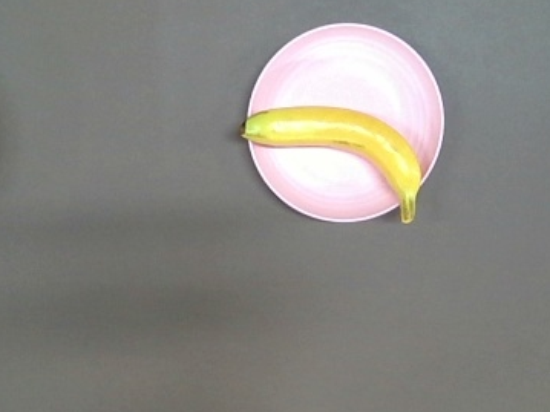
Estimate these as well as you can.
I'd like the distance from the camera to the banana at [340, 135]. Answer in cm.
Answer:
58.5 centimetres
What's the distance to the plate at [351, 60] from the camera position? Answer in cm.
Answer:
60.8 centimetres
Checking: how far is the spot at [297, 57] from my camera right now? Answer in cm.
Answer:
60.2 centimetres
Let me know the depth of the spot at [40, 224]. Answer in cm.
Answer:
64.4 centimetres
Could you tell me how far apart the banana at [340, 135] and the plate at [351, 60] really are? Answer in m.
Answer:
0.083 metres
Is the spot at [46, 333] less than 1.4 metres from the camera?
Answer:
yes
